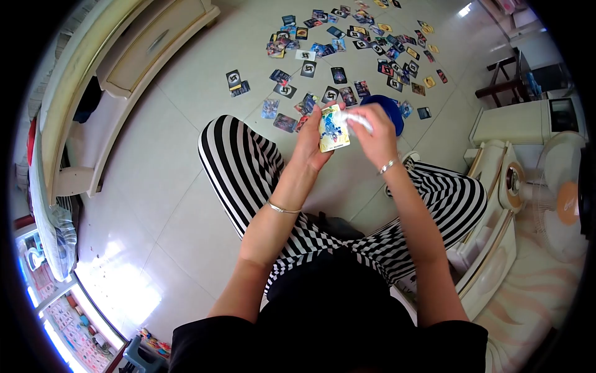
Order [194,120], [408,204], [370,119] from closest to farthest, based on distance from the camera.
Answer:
[370,119] < [408,204] < [194,120]

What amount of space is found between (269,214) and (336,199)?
46.0cm

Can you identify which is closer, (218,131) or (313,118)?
(218,131)

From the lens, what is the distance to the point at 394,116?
26.79 inches

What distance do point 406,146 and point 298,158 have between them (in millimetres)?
651

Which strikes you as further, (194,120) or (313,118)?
(194,120)

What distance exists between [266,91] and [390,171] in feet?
2.00

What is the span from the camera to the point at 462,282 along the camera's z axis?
39.4 centimetres

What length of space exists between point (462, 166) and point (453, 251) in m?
0.56

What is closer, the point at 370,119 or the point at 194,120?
the point at 370,119

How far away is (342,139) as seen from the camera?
325 mm

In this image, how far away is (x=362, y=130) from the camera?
0.994ft

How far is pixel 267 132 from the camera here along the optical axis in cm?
71.3

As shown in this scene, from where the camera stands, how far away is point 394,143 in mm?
292

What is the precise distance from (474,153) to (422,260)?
836mm

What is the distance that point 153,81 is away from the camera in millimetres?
626

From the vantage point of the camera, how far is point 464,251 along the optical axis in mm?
492

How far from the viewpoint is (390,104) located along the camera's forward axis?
2.272 feet

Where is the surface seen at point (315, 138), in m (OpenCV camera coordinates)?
(0.021, -0.093, 0.329)

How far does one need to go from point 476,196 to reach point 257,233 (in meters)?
0.48

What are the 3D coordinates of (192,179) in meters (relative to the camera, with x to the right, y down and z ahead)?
(-0.473, -0.047, 0.716)

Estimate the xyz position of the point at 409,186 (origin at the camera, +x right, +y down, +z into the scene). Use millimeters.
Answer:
(189, -9, 304)

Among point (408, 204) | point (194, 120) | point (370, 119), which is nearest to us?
point (370, 119)
